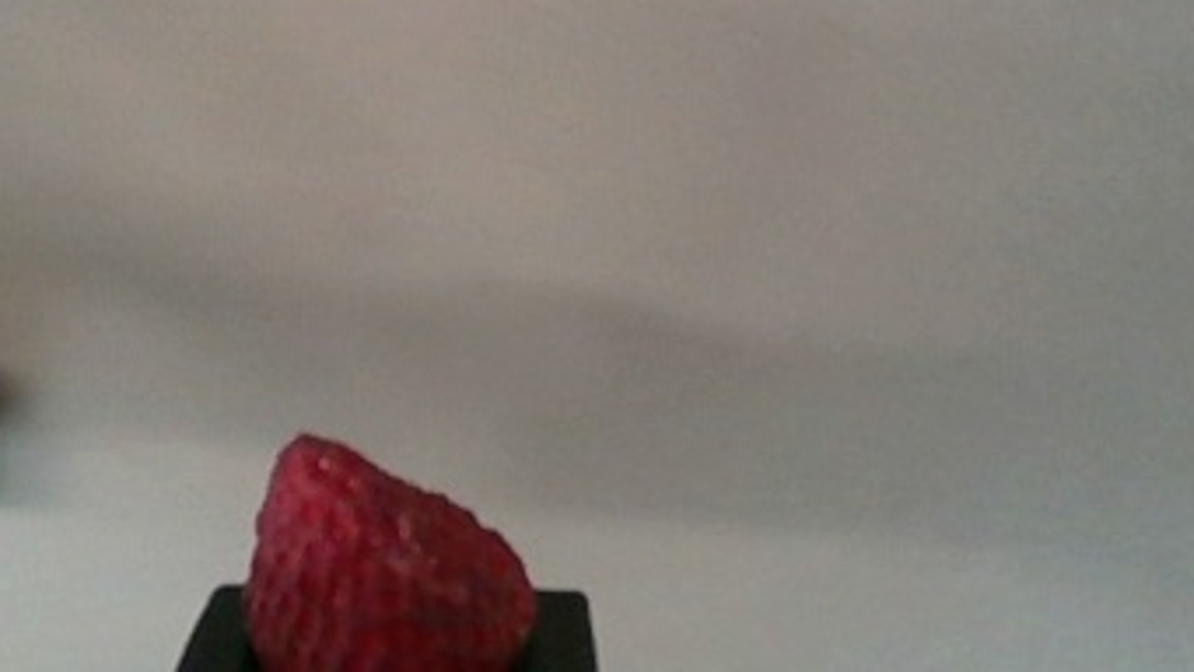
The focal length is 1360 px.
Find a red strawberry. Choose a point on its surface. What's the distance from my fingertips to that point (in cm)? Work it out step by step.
Where the fingertips would meet: at (406, 670), depth ≈ 16.4 cm
Red strawberry: at (390, 607), depth ≈ 13.1 cm
Forward = object depth - fingertip depth = 13.1 - 16.4 = -3.3 cm
Right of the fingertips ≈ 0.1 cm
Down from the fingertips ≈ -1.8 cm
Total distance = √(forward² + right² + down²) = √((-3.3)² + 0.1² + (-1.8)²) = 3.8 cm
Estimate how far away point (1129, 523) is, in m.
0.206
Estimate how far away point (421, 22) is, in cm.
17.1
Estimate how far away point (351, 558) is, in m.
0.134
